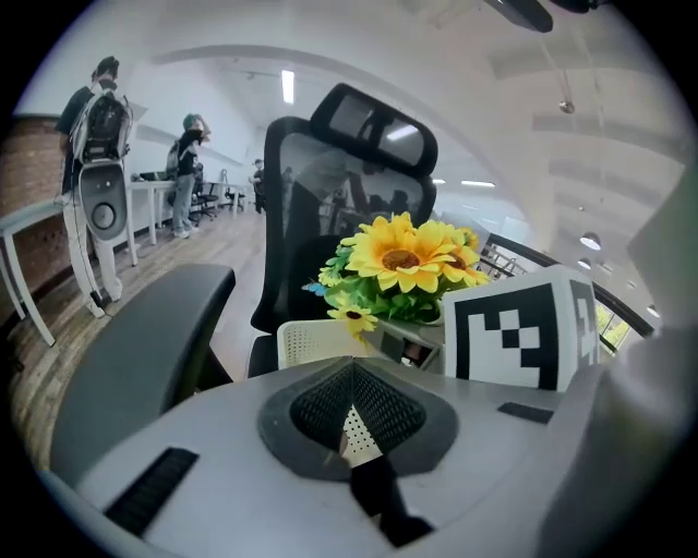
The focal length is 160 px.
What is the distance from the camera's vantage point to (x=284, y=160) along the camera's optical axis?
31.7 cm

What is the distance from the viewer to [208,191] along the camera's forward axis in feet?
8.43

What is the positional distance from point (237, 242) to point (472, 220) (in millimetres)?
2702

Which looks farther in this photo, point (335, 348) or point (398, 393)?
point (335, 348)

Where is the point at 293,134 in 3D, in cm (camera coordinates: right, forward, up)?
(-13.9, 30.7, 34.0)

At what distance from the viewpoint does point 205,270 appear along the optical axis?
15.4 cm

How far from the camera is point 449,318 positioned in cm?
8.3

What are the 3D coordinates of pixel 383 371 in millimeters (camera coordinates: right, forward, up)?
(17, 85, -53)

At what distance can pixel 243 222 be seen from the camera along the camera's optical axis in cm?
295.9

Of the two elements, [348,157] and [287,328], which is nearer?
[287,328]

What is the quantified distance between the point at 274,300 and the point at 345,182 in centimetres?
34.6

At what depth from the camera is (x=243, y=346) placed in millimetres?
834

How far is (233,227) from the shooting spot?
2591 mm

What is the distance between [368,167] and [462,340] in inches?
18.68

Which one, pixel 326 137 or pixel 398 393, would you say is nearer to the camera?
pixel 398 393

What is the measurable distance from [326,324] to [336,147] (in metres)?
0.44

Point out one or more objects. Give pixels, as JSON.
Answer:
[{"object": "flowers", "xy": [409, 257]}]

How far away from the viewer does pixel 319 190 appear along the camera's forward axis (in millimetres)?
368
